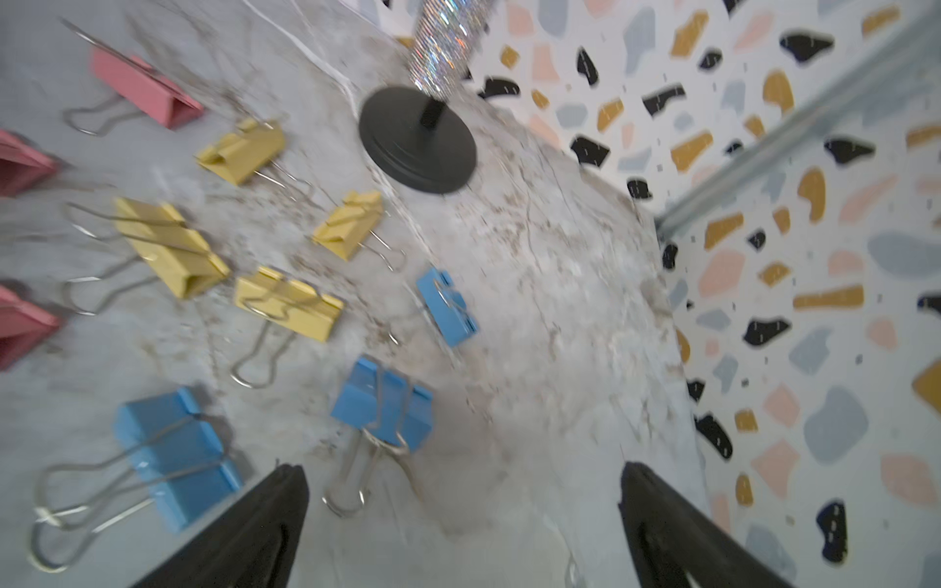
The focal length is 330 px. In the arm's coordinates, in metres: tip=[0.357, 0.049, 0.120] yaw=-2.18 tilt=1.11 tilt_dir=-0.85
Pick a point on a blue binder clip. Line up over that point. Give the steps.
Blue binder clip: pixel (446, 305)
Going straight down, the gripper lands at: (378, 501)
Error right in the image ≈ 0.024 m
Error up in the image ≈ 0.108 m
Image right, in the arm's axes = (cos(yaw), sin(yaw)) = (cos(-2.18), sin(-2.18)) = (-0.572, -0.820)
Image up, in the arm's axes = (-sin(yaw), cos(yaw)) = (0.820, -0.572)
Move = error right × image right + error up × image up = 0.024 × (-0.572, -0.820) + 0.108 × (0.820, -0.572) = (0.075, -0.081) m
Goal = tip + move = (0.357, 0.049) + (0.075, -0.081) = (0.432, -0.032) m
Distance to move = √(0.075² + (-0.081)²) = 0.110 m
Lined up before moving (within 0.02 m)? 0.110 ≥ 0.02, so no
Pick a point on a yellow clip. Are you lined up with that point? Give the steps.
Yellow clip: pixel (250, 148)
Going straight down, the gripper lands at: (378, 501)
Error right in the image ≈ -0.117 m
Error up in the image ≈ 0.177 m
Image right, in the arm's axes = (cos(yaw), sin(yaw)) = (cos(-2.18), sin(-2.18)) = (-0.572, -0.820)
Image up, in the arm's axes = (-sin(yaw), cos(yaw)) = (0.820, -0.572)
Move = error right × image right + error up × image up = -0.117 × (-0.572, -0.820) + 0.177 × (0.820, -0.572) = (0.212, -0.005) m
Goal = tip + move = (0.357, 0.049) + (0.212, -0.005) = (0.569, 0.044) m
Distance to move = √(0.212² + (-0.005)²) = 0.212 m
Lined up (within 0.02 m)? 0.212 ≥ 0.02, so no
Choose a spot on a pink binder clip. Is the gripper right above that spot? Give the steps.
Pink binder clip: pixel (138, 84)
Going straight down, the gripper lands at: (378, 501)
Error right in the image ≈ -0.184 m
Error up in the image ≈ 0.196 m
Image right, in the arm's axes = (cos(yaw), sin(yaw)) = (cos(-2.18), sin(-2.18)) = (-0.572, -0.820)
Image up, in the arm's axes = (-sin(yaw), cos(yaw)) = (0.820, -0.572)
Move = error right × image right + error up × image up = -0.184 × (-0.572, -0.820) + 0.196 × (0.820, -0.572) = (0.266, 0.039) m
Goal = tip + move = (0.357, 0.049) + (0.266, 0.039) = (0.623, 0.088) m
Distance to move = √(0.266² + 0.039²) = 0.269 m
Lined up (within 0.02 m)? 0.269 ≥ 0.02, so no
